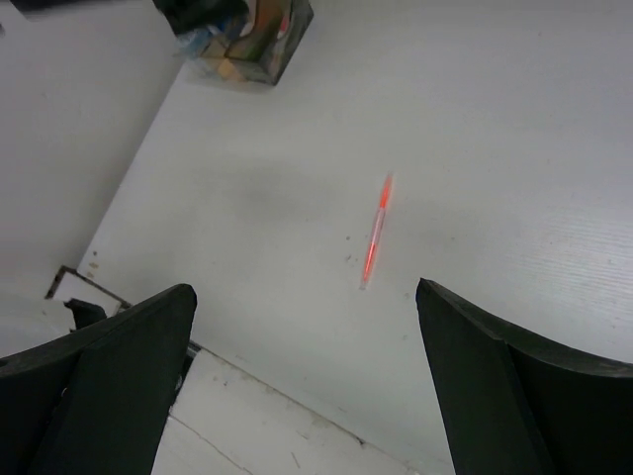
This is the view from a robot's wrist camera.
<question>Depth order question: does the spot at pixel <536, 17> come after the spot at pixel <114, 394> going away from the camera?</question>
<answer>yes</answer>
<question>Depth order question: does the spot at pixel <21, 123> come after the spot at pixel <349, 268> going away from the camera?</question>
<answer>yes</answer>
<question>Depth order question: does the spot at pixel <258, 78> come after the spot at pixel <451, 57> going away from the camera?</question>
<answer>yes</answer>
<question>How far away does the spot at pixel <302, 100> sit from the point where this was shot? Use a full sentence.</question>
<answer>The depth of the spot at pixel <302, 100> is 62.4 cm.</answer>
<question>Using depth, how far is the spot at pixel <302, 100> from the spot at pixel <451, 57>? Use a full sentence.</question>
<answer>The real-world distance between the spot at pixel <302, 100> and the spot at pixel <451, 57> is approximately 23.0 cm.</answer>
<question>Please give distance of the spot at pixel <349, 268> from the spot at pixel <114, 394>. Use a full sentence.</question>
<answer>A string stretched from the spot at pixel <349, 268> to the spot at pixel <114, 394> would measure 40.3 cm.</answer>
